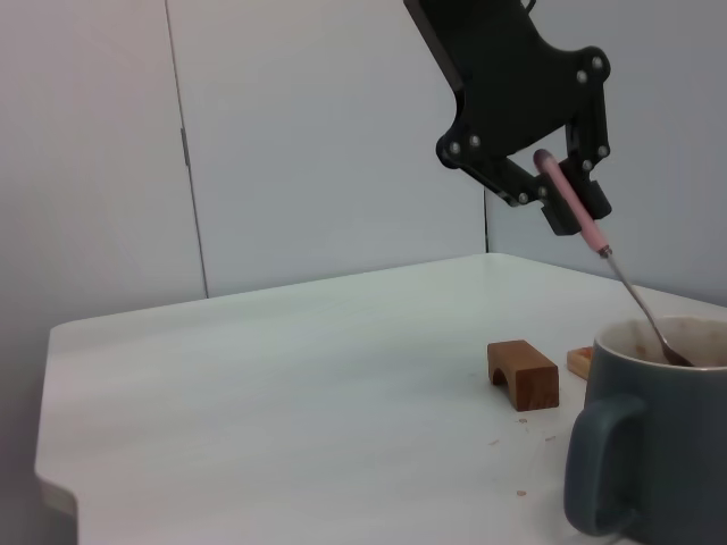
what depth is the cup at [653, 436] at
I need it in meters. 0.294 m
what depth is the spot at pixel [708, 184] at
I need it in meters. 0.663 m
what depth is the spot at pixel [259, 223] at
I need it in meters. 0.874 m
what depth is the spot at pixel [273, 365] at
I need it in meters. 0.589 m
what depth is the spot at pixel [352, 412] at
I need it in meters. 0.477 m
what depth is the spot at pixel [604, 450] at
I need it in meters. 0.280 m
